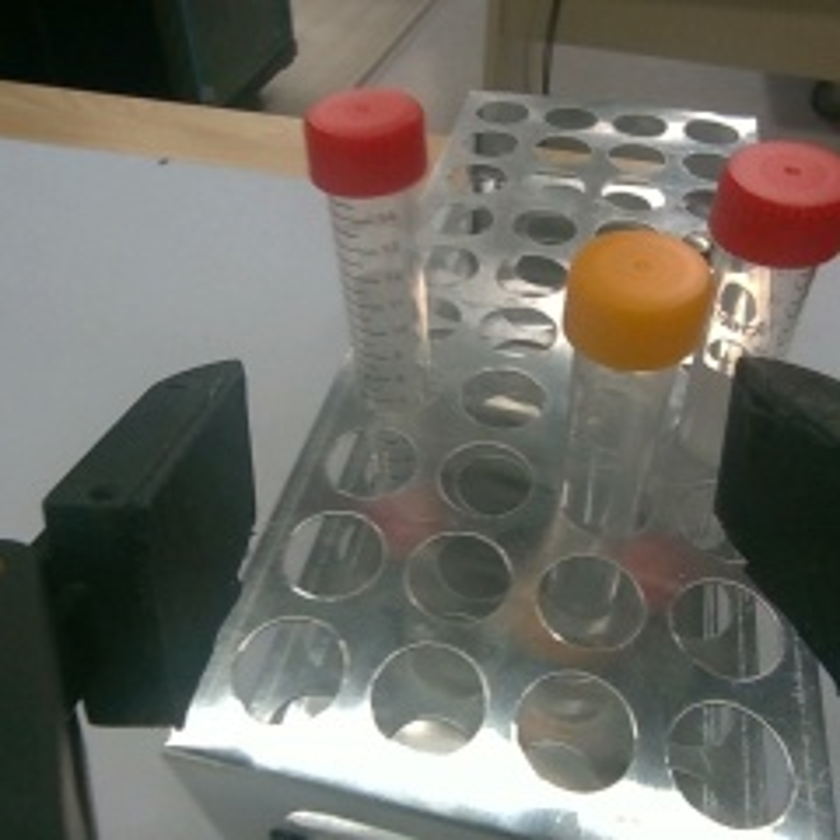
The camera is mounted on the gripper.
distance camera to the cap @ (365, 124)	13 cm
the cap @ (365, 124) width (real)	2 cm
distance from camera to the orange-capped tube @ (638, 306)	10 cm
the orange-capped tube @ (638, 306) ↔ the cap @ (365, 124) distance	6 cm
